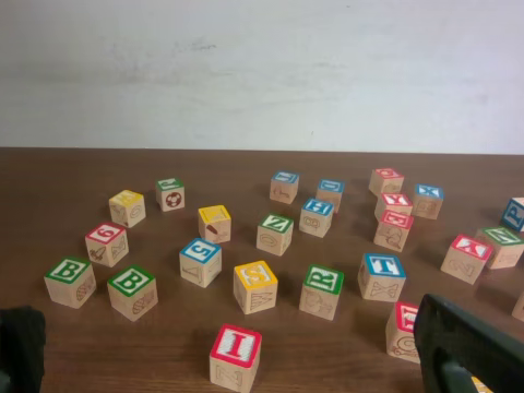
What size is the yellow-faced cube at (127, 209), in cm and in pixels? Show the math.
Physical size ≈ 4.5 cm
Endpoints: (125, 190), (129, 226)
Size in pixels = √((129 - 125)² + (226 - 190)²) = 36 px
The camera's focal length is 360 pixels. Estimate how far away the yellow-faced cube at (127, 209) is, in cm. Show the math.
Depth = focal length × physical size / size in pixels = 360 × 4.5 / 36 = 45.0 cm
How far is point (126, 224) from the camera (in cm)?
42.4
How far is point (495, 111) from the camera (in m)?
0.586
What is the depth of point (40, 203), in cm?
47.5
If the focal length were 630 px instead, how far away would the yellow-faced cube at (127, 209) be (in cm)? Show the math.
Depth = focal length × physical size / size in pixels = 630 × 4.5 / 36 = 78.8 cm
